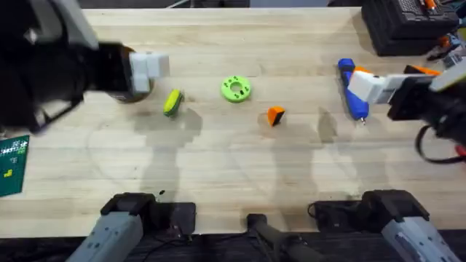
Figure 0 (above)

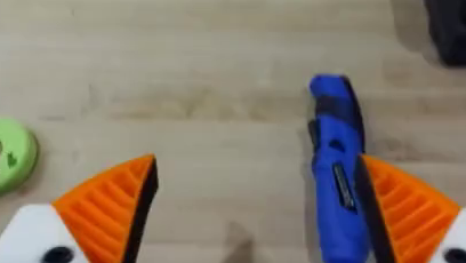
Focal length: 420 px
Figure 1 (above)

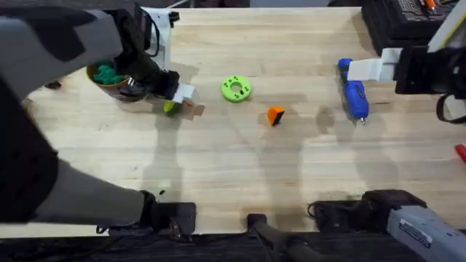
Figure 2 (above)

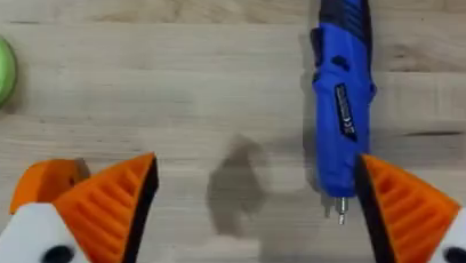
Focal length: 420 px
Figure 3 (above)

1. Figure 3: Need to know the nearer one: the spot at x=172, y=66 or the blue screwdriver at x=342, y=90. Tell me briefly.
The blue screwdriver at x=342, y=90 is nearer.
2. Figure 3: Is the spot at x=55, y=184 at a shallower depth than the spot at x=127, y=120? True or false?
true
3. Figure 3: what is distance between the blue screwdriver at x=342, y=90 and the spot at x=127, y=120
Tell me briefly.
The distance is about 203mm.
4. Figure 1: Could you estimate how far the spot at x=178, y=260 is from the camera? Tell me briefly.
388mm from the camera.
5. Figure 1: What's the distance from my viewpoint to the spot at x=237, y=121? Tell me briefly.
It's roughly 453mm from the lens.
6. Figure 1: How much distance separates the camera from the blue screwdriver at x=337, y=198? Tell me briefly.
Around 361mm.
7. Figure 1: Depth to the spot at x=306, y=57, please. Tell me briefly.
Maybe 489mm.
